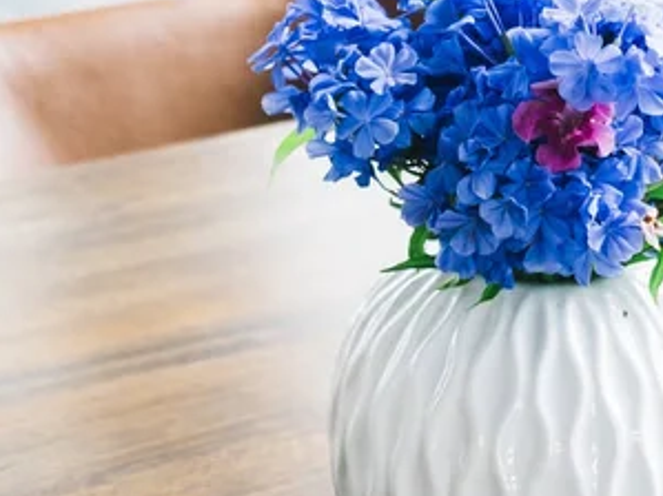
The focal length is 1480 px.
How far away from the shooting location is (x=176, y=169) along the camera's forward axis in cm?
127

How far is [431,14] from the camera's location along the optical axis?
0.56 metres

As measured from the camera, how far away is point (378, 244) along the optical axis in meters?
1.09

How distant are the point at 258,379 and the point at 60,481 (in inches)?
5.9

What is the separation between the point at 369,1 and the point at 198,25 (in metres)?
0.95

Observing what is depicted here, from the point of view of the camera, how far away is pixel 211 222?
1.16 meters

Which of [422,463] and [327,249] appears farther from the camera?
[327,249]

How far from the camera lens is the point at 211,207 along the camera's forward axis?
1.19m

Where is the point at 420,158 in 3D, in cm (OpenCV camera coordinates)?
(3, -3, 57)

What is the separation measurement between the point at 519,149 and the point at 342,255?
54 centimetres

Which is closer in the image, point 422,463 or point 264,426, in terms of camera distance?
point 422,463

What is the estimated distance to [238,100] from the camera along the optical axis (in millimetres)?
1523

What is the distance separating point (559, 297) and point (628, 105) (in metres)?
0.10

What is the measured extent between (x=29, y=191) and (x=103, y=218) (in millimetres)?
91

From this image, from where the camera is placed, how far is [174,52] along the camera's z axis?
149 cm

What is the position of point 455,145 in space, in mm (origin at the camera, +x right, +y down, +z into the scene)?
(46, -38, 543)

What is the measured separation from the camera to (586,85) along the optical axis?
1.69 ft

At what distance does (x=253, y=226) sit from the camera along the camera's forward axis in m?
1.14

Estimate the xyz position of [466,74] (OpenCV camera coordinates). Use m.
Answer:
(0.05, -0.06, 0.55)

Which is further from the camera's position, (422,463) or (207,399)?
(207,399)

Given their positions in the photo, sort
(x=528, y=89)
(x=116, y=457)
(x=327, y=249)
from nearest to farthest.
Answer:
(x=528, y=89), (x=116, y=457), (x=327, y=249)

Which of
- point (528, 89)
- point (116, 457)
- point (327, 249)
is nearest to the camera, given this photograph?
point (528, 89)

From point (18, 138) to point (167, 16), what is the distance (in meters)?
0.20
